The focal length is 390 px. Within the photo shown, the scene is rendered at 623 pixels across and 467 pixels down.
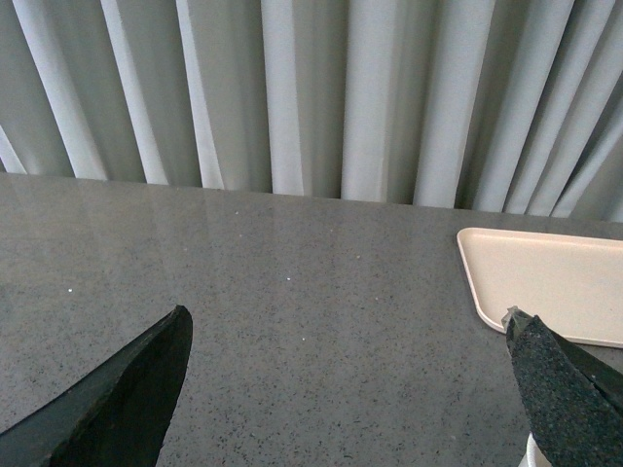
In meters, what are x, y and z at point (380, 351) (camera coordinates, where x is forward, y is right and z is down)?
(0.400, 0.071, 0.116)

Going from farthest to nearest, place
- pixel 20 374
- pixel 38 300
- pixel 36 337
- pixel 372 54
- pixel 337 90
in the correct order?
pixel 337 90, pixel 372 54, pixel 38 300, pixel 36 337, pixel 20 374

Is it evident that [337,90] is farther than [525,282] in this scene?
Yes

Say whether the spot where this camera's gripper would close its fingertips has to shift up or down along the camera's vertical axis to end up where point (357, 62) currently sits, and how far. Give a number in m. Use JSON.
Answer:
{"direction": "up", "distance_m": 0.285}

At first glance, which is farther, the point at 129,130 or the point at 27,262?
the point at 129,130

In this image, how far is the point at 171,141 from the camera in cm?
72.2

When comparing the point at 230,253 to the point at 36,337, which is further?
the point at 230,253

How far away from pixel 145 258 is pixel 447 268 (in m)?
0.418

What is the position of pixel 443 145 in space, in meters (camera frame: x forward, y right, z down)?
(0.620, 0.212, -0.151)

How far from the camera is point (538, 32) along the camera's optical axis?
0.506 meters

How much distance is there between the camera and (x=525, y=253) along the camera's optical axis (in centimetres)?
56.1

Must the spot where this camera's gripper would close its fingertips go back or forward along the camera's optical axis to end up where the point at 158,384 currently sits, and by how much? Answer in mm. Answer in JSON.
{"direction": "back", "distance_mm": 20}

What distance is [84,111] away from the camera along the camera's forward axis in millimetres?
703

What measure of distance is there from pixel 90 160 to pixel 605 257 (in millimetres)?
898

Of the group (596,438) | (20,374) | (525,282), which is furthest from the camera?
(525,282)

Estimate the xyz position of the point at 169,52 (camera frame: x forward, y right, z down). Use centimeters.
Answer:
(62.8, -23.0, -30.6)

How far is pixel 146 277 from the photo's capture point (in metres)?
0.504

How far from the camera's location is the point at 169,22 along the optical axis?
60.2 cm

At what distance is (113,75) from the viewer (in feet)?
2.208

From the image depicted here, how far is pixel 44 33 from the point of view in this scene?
2.030 feet

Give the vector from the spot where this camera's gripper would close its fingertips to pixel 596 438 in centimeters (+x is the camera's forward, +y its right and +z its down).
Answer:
(-3.0, 4.4, 1.6)

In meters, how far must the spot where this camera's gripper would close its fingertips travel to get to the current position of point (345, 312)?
0.355

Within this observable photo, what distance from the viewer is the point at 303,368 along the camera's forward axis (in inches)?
15.03

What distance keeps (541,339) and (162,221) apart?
0.625 meters

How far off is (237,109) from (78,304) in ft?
1.275

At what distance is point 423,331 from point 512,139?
360 millimetres

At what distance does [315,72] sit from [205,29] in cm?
17.2
